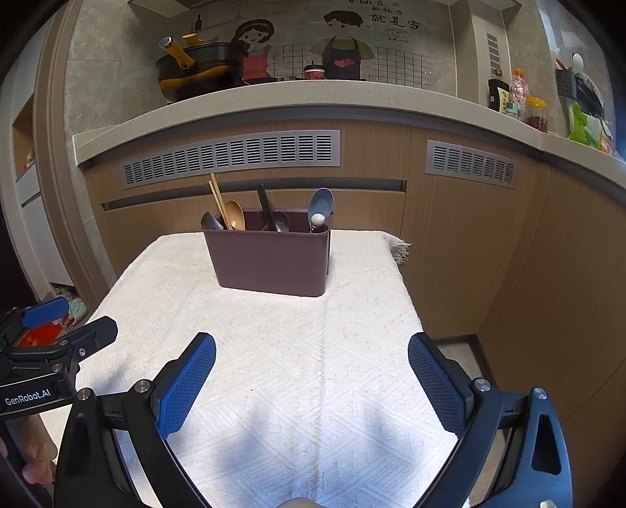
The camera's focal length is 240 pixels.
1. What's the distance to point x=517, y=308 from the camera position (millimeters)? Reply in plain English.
Along the camera's viewing axis, point x=517, y=308 is 541 mm out.
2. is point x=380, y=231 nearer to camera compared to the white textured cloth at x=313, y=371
no
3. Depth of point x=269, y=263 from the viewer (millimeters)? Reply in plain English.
The estimated depth of point x=269, y=263 from the camera is 337 mm.
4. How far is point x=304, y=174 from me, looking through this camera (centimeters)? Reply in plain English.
Point x=304, y=174 has a depth from the camera of 49.5 cm.
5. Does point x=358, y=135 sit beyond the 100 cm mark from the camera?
no
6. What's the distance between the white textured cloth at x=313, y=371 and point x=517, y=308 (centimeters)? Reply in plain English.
The Euclidean distance from the white textured cloth at x=313, y=371 to point x=517, y=308 measures 70.3 cm.
